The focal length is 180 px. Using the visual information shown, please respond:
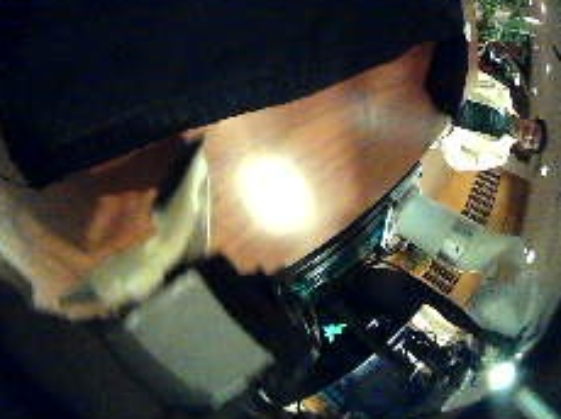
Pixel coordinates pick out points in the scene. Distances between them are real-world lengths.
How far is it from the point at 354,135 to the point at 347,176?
0.091 ft

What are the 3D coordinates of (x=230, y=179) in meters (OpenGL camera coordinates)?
(-0.021, 0.012, -0.075)

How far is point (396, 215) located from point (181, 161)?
0.391 metres

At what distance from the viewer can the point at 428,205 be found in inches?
12.31

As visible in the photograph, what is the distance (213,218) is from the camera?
0.082 m

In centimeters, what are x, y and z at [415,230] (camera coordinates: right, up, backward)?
(25.8, -5.9, -32.3)

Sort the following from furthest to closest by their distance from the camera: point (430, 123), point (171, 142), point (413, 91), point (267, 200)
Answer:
1. point (430, 123)
2. point (413, 91)
3. point (267, 200)
4. point (171, 142)

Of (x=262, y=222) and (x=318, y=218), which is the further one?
(x=318, y=218)

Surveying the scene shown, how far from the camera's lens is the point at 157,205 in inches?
2.58

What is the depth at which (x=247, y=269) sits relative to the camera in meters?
0.117

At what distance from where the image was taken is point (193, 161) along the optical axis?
6.2cm

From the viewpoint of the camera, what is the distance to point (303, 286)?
0.312 m

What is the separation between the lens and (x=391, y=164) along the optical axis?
14.4 cm

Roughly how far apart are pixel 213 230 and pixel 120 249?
0.147 feet

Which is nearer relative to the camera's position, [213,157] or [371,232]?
[213,157]

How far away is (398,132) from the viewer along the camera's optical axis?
0.127 meters

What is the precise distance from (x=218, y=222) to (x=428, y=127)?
228mm

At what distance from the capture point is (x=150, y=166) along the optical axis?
56mm

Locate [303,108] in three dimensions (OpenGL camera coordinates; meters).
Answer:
(0.011, 0.043, -0.072)

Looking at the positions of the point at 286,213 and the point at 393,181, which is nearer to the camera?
the point at 286,213

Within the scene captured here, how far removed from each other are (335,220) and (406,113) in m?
0.105

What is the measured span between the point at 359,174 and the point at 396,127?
51 millimetres

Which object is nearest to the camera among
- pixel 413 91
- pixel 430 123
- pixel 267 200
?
pixel 267 200
